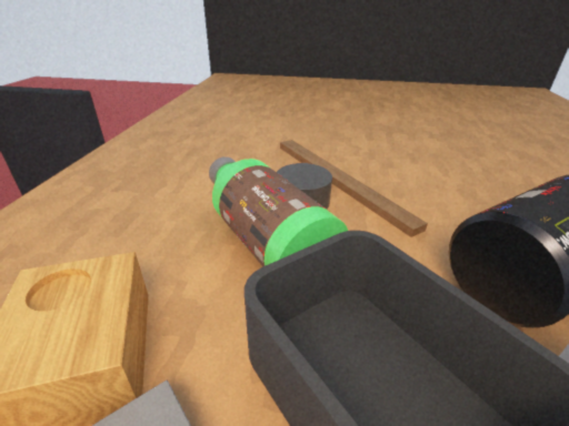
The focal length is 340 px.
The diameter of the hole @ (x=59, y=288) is 3.1 centimetres.
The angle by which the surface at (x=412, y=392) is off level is 0 deg.
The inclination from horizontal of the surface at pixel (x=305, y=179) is 0 deg.
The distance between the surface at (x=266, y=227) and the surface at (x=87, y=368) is 11.9 centimetres.
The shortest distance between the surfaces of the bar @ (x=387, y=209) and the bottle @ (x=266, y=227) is 8.1 centimetres.
